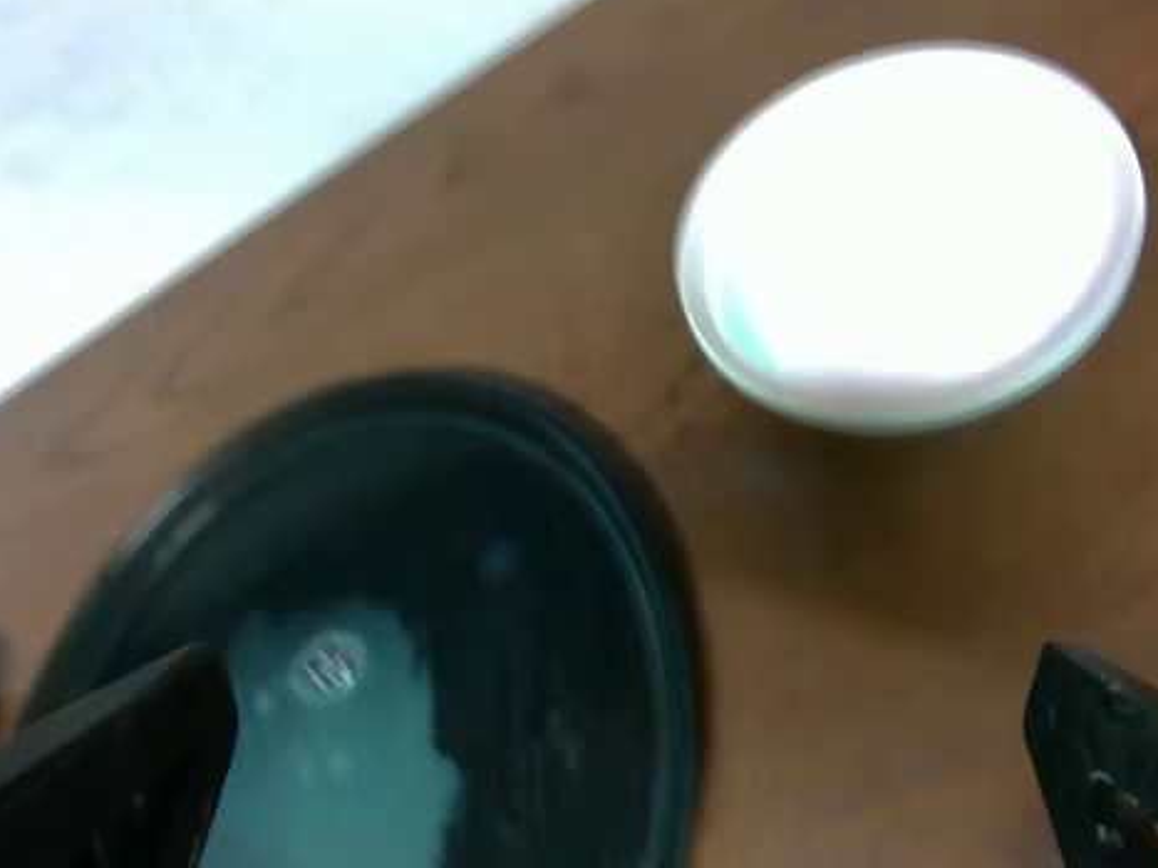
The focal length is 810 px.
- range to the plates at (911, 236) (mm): 350
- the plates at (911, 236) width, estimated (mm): 185
